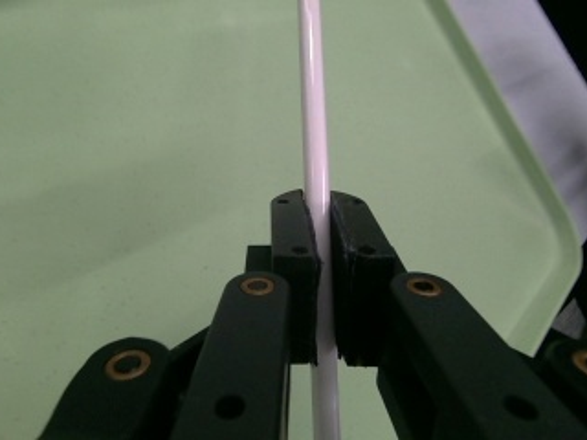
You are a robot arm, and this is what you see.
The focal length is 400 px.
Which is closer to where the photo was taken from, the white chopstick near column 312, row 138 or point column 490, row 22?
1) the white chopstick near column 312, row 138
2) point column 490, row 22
1
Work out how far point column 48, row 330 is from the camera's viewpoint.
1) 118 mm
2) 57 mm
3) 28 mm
1
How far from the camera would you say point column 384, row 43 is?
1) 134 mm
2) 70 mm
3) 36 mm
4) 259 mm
4
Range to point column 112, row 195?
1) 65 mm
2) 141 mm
2
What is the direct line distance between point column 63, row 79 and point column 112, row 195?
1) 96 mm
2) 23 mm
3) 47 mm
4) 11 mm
3
